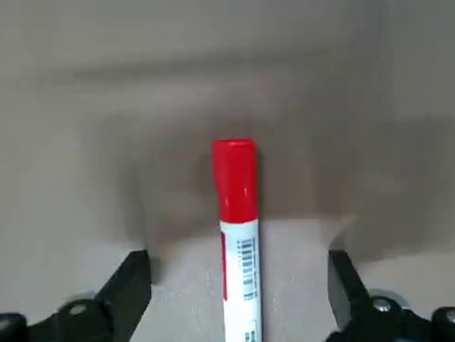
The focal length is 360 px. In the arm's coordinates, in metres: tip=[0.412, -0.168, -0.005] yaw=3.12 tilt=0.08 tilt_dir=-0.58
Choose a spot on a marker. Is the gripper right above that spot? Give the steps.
Marker: pixel (235, 219)
Going straight down, the gripper lands at: (240, 262)
Offset right in the picture ≈ 0.001 m
Offset up in the picture ≈ 0.026 m
Picture right, in the arm's axes = (cos(yaw), sin(yaw)) = (cos(3.12), sin(3.12)) = (-1.000, 0.022)
Picture up, in the arm's axes = (-sin(yaw), cos(yaw)) = (-0.022, -1.000)
Move = offset right × picture right + offset up × picture up = 0.001 × (-1.000, 0.022) + 0.026 × (-0.022, -1.000) = (-0.002, -0.026) m
New position = tip + move = (0.412, -0.168) + (-0.002, -0.026) = (0.410, -0.194) m
Distance to move = √((-0.002)² + (-0.026)²) = 0.026 m
Lined up (within 0.02 m)? 0.026 ≥ 0.02, so no
